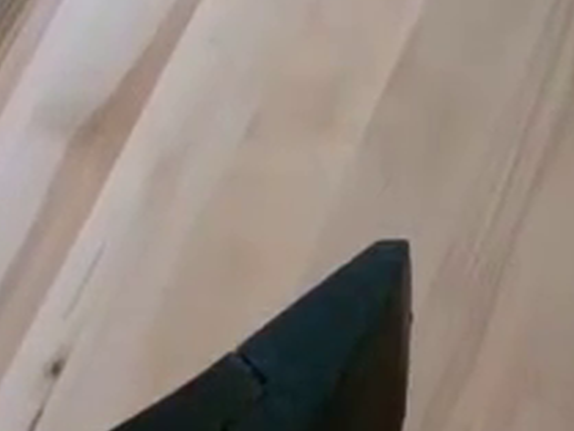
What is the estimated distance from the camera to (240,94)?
1.160ft

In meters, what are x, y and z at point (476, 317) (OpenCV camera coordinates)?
(0.066, 0.035, 0.305)

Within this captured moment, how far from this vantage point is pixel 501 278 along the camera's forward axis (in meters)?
0.305

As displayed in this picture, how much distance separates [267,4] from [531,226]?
13.9 cm

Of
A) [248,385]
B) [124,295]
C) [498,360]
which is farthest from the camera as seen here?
[124,295]

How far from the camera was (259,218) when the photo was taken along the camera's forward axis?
1.116 feet

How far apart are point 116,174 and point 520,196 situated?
0.157m

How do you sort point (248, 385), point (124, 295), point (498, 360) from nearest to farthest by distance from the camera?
point (248, 385) → point (498, 360) → point (124, 295)

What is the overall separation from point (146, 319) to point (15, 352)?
0.052 metres

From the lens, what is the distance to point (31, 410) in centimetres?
35.4

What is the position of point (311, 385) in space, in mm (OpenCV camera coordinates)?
(2, 13, 71)

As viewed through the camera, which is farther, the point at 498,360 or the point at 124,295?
the point at 124,295

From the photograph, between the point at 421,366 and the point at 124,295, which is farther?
the point at 124,295

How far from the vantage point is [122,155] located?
14.35 inches

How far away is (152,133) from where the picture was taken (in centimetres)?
36.2

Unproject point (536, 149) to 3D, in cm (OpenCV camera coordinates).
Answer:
(8.9, -2.3, 31.0)

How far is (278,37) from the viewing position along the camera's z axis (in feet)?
1.159

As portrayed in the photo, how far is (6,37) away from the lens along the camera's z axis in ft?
1.295

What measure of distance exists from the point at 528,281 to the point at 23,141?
0.209m

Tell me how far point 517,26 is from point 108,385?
0.199 m

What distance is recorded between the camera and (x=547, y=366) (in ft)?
0.963

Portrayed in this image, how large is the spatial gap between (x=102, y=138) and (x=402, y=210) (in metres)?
0.125
